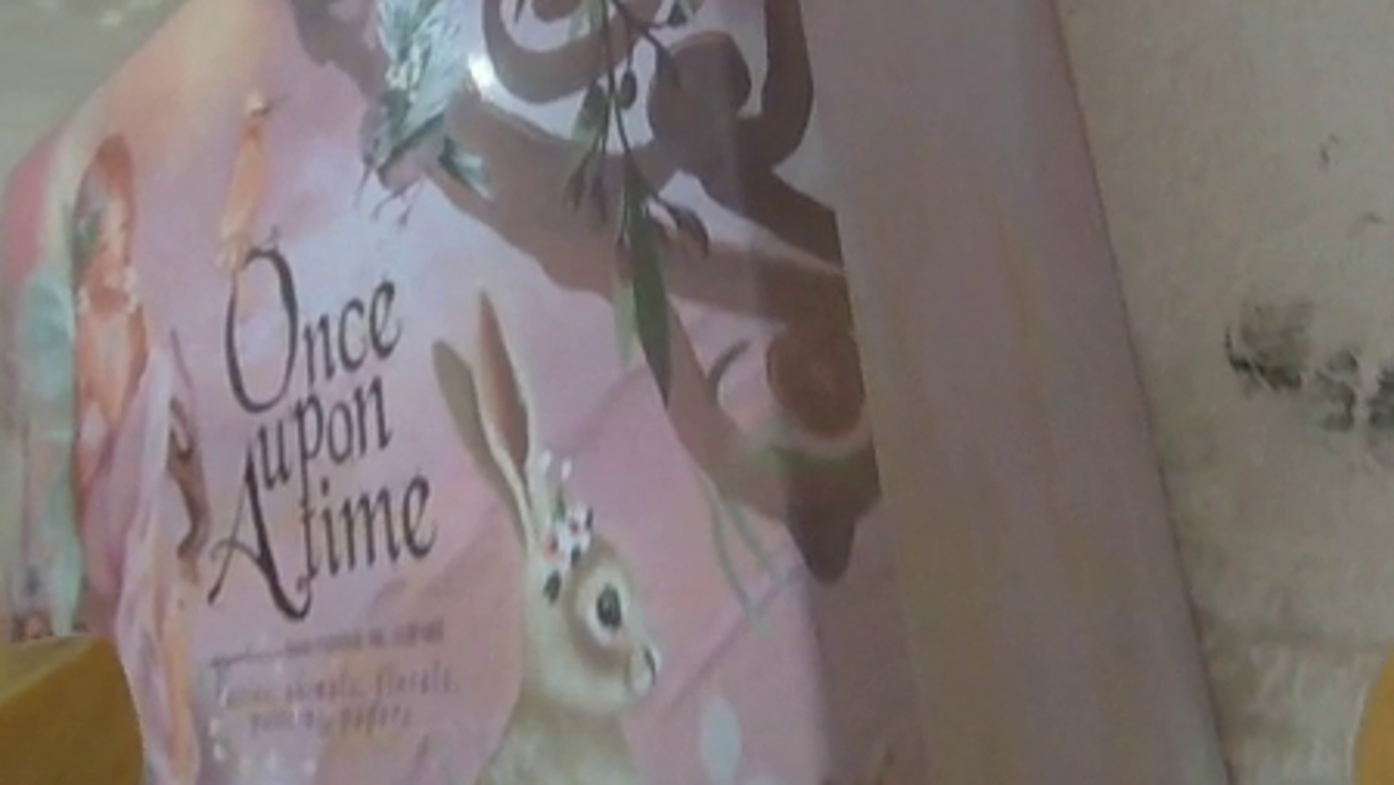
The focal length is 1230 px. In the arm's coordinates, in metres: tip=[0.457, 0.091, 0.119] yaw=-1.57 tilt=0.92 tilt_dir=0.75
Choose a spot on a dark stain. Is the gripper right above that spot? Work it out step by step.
Dark stain: at (1348, 364)
Spot straight below the gripper: (1252, 584)
Gap right in the picture: about 0.015 m
Gap up in the picture: about 0.030 m
Picture right, in the arm's axes = (cos(yaw), sin(yaw)) = (cos(-1.57), sin(-1.57)) = (0.001, -1.000)
Picture up, in the arm's axes = (-sin(yaw), cos(yaw)) = (1.000, 0.001)
Move = gap right * picture right + gap up * picture up = 0.015 * (0.001, -1.000) + 0.030 * (1.000, 0.001) = (0.030, -0.015) m
New position = tip + move = (0.457, 0.091) + (0.030, -0.015) = (0.487, 0.076) m
Distance to move = sqrt(0.030^2 + (-0.015)^2) = 0.034 m
Lined up (within 0.02 m)? 0.034 >= 0.02, so no
